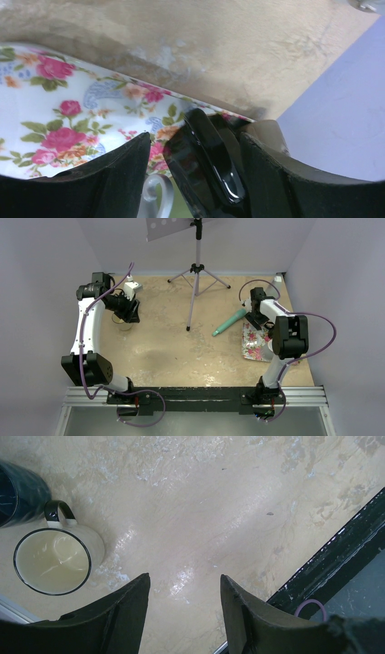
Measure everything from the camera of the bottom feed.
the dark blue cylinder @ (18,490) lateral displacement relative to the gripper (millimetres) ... 200 to the left
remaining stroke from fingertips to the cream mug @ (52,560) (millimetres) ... 108
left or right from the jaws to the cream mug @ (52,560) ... left
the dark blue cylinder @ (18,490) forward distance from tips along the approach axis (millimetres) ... 120
